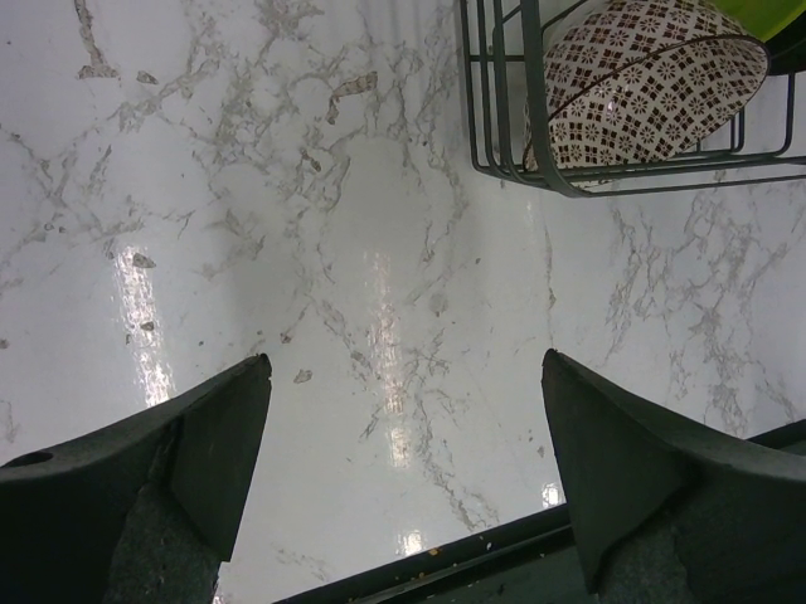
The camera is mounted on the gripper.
how far do I still have to push forward to be even with the bowl at 647,76
(Unit: inches)
=> 7.6in
can u tell if the bowl at 647,76 is left or right of gripper
=> right
